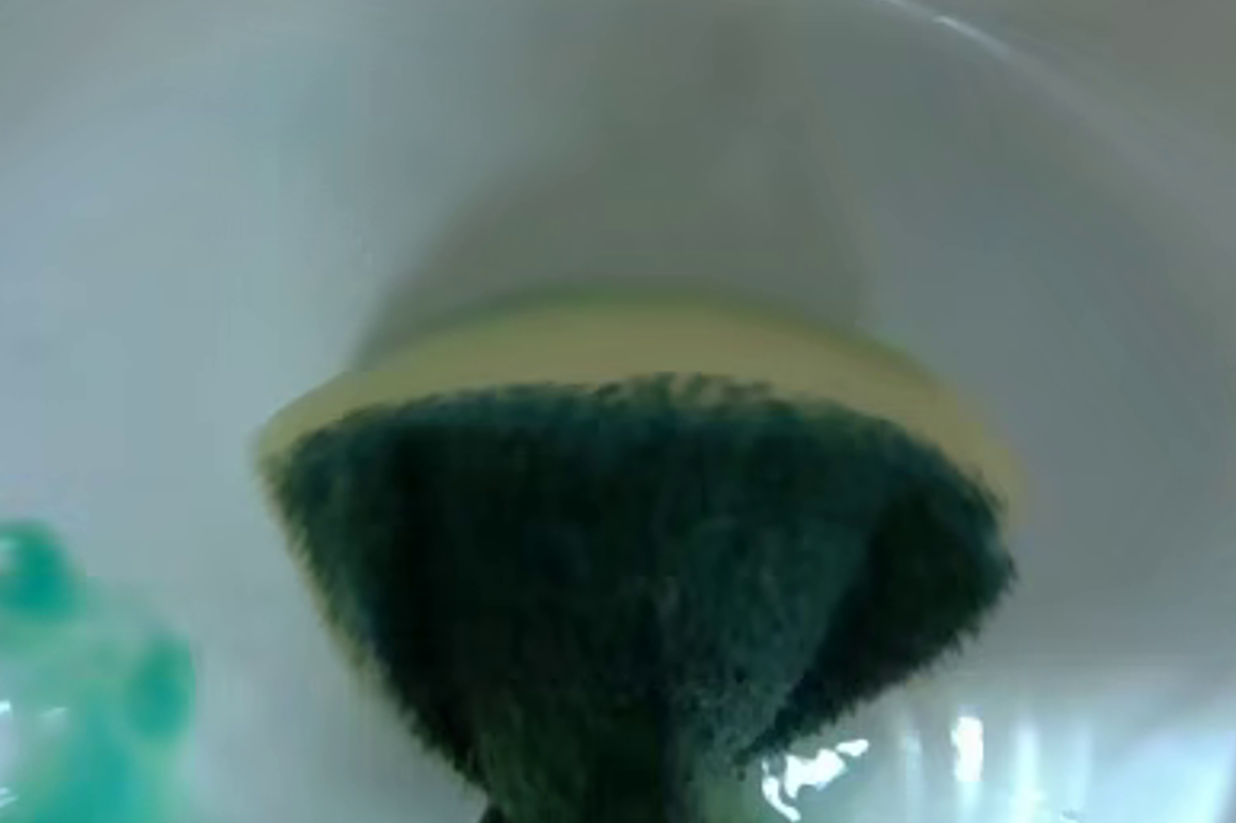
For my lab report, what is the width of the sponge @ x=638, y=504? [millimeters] 55 mm
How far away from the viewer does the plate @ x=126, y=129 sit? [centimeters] 7.9 cm
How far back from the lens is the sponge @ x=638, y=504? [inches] 3.5 in
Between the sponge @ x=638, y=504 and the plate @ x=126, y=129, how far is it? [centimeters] 5.0 cm
